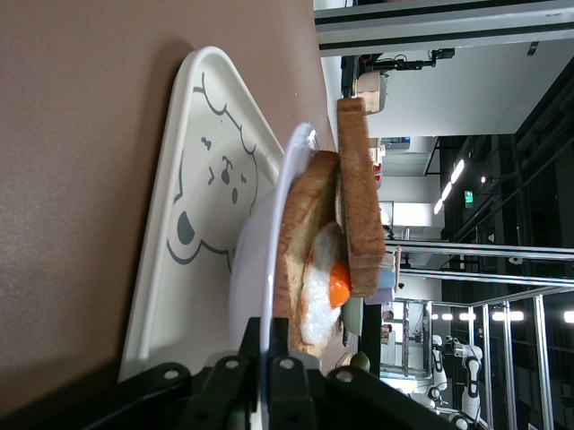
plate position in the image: (270,270)
